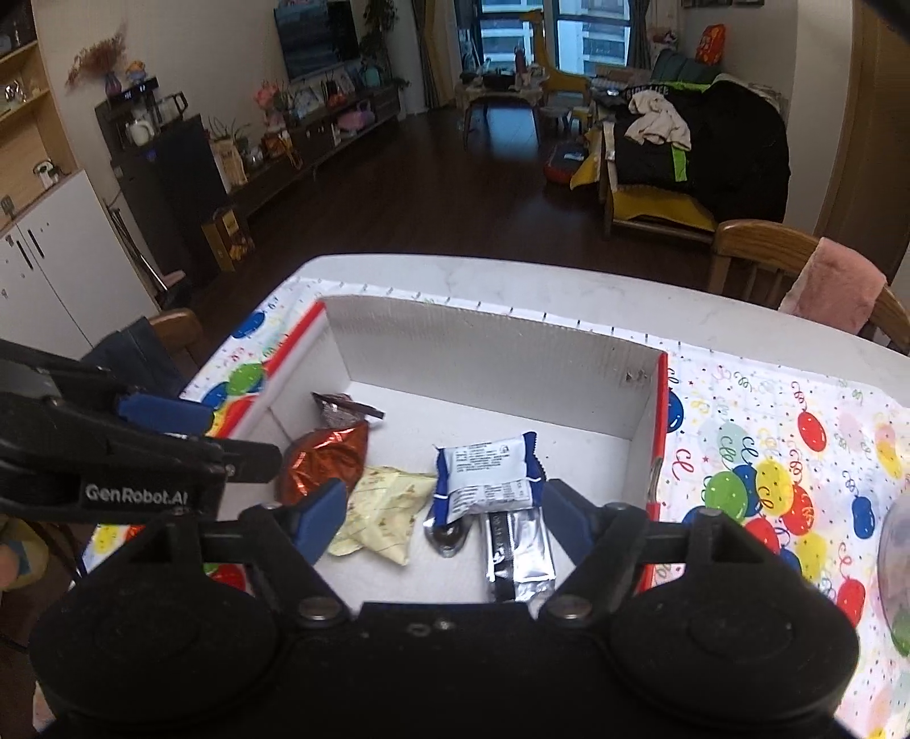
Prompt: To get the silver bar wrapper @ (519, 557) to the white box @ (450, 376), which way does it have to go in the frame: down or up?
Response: up

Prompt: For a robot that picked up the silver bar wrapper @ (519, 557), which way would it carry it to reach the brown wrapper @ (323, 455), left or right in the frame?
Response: left

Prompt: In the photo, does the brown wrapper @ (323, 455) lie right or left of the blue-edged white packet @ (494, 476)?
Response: left

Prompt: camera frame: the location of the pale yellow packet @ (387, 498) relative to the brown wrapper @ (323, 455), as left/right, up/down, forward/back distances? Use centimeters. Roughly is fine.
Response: 5 to the right, 3 down and 1 back

